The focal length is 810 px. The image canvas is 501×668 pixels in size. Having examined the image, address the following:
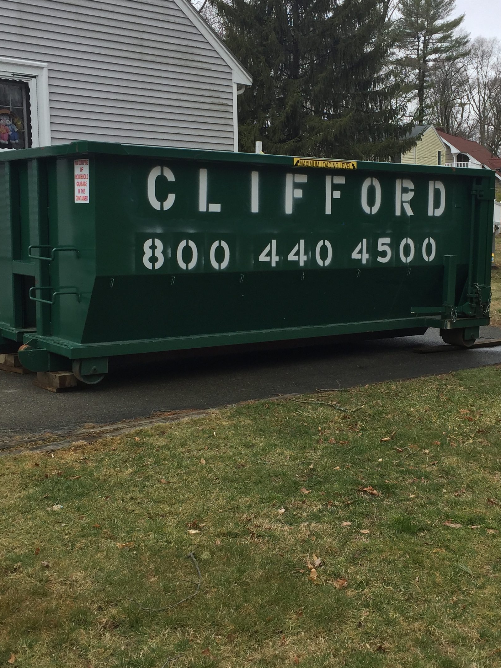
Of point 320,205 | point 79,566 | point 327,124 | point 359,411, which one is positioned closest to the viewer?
point 79,566

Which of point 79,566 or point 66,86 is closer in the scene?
point 79,566

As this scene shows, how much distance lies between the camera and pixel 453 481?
15.5 ft

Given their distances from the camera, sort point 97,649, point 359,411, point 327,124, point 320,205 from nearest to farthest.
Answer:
point 97,649, point 359,411, point 320,205, point 327,124

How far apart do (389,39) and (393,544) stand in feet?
89.3

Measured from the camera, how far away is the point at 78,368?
697 centimetres

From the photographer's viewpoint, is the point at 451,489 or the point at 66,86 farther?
the point at 66,86

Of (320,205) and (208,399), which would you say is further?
(320,205)

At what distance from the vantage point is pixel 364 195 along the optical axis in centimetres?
844

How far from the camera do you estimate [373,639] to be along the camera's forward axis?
2976mm

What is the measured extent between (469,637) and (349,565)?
71 cm

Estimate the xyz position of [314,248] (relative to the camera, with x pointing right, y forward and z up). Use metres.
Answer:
(0.64, 8.10, 0.86)

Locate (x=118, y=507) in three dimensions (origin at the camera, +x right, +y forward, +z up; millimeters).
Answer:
(-688, 4253, -903)

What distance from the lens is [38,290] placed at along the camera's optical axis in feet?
23.0

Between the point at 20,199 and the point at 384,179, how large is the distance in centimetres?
370

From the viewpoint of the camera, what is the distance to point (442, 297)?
9319mm

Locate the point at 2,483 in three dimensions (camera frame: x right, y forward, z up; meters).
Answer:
(-1.38, 4.58, -0.84)

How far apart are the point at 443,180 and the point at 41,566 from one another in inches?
271

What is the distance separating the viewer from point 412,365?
8.56 metres

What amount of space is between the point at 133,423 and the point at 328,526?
2405 mm

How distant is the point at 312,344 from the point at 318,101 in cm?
1815

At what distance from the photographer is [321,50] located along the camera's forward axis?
25.8 metres

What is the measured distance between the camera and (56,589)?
11.0 feet
